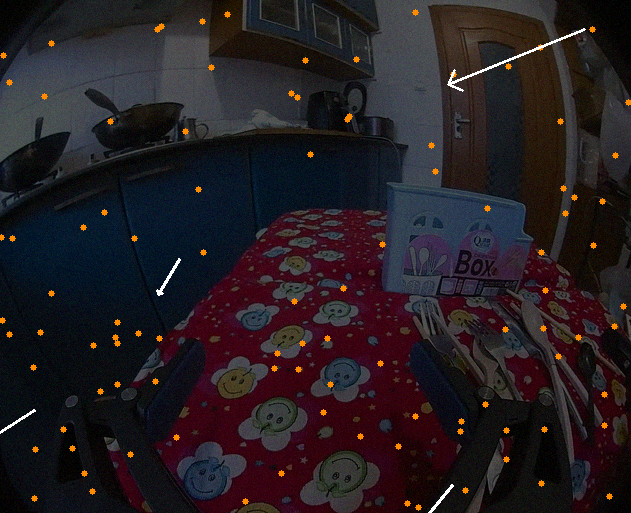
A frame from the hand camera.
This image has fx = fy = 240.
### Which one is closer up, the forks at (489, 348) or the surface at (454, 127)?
forks at (489, 348)

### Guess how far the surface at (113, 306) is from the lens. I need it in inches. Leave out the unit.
17.9

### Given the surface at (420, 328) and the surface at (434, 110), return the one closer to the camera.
surface at (420, 328)

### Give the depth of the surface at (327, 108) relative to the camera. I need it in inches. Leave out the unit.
42.7

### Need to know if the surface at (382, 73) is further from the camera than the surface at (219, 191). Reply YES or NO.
YES

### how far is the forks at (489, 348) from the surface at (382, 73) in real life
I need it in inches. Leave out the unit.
73.3

